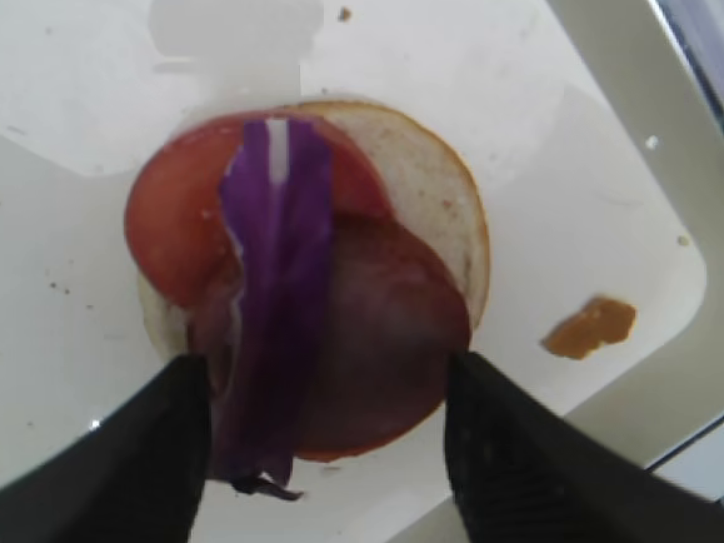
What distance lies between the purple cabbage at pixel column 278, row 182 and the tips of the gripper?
about 44 millimeters
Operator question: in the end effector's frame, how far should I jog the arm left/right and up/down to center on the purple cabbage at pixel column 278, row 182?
left 9 millimeters and up 42 millimeters
